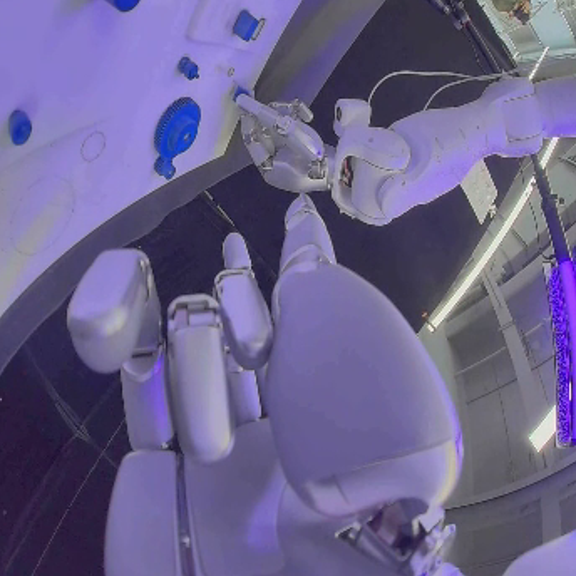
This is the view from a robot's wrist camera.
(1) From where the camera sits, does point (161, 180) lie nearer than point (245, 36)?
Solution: no
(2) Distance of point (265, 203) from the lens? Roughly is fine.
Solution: The depth is 98 cm.
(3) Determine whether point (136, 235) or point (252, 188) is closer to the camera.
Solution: Closer: point (136, 235)
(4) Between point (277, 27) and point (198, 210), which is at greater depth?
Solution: The more distant is point (198, 210).
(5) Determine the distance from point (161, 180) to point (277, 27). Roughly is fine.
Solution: 22 cm or so.
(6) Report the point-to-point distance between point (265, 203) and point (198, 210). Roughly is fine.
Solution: That's roughly 30 cm.
